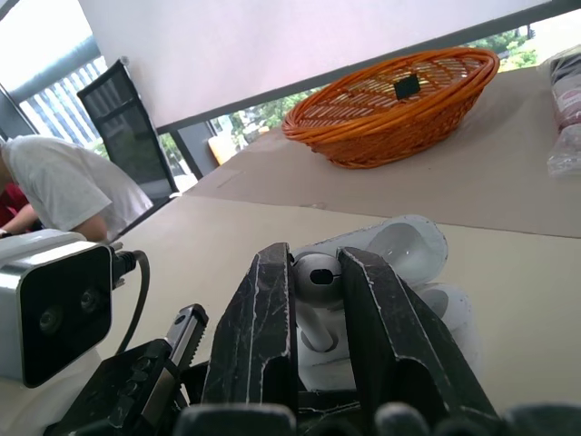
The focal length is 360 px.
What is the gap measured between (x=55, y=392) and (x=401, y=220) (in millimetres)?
133

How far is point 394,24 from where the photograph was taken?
0.712 m

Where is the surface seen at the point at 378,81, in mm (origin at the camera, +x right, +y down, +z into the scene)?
(135, -215, 551)

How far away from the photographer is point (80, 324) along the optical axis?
0.125 m

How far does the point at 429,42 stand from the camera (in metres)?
0.694

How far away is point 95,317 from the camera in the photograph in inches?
5.21

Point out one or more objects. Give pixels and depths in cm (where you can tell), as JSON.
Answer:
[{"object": "person", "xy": [64, 192]}, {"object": "white earbud", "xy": [316, 273], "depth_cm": 9.4}, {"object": "open lid", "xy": [403, 240], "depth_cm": 10.6}]

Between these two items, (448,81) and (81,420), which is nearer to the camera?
(81,420)

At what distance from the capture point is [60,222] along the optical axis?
0.976 metres

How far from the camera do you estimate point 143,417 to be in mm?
107

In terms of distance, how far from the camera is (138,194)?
3.492 ft

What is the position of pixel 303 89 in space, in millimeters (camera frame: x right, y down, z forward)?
(30, -327, 895)

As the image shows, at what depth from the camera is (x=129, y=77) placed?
111.7cm

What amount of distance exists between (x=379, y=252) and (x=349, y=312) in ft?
0.088

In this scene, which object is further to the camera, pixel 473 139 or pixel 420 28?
pixel 420 28

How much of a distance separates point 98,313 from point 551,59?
1.654 feet

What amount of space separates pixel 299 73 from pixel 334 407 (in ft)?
2.898

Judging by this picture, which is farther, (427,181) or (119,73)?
(119,73)
